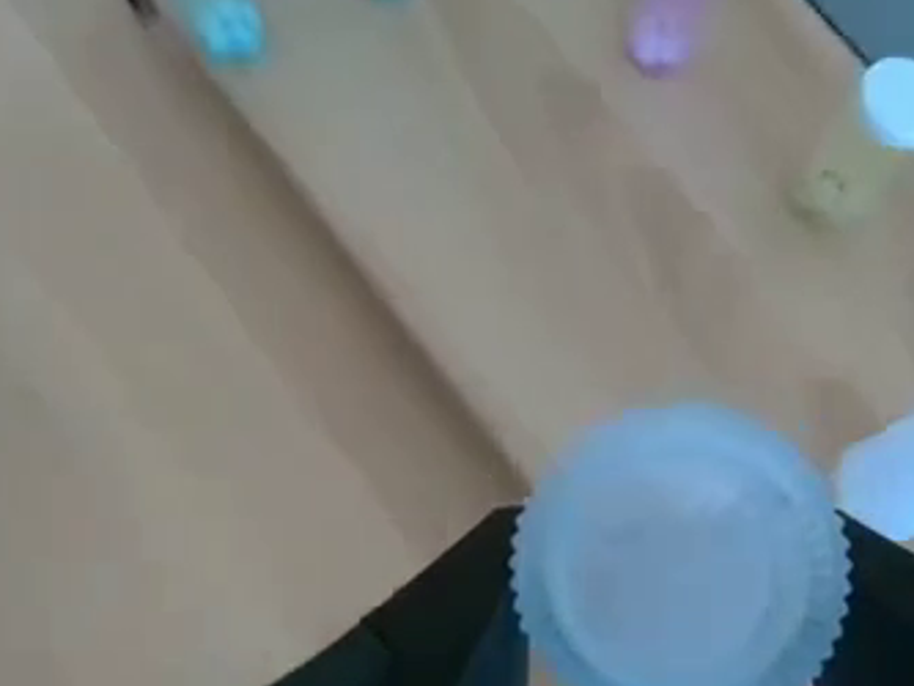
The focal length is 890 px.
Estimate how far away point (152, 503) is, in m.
0.293
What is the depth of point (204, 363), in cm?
30.8
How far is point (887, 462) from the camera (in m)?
0.247
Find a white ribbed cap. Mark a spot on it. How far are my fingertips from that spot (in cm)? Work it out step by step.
Where the fingertips would meet: pixel (662, 538), depth ≈ 10.9 cm
White ribbed cap: pixel (904, 105), depth ≈ 24.9 cm
Forward = object depth - fingertip depth = 24.9 - 10.9 = 14.0 cm
Right of the fingertips ≈ 8.2 cm
Down from the fingertips ≈ -9.8 cm
Straight-line distance = sqrt(forward^2 + right^2 + down^2) = sqrt(14.0^2 + 8.2^2 + (-9.8)^2) = 19.0 cm
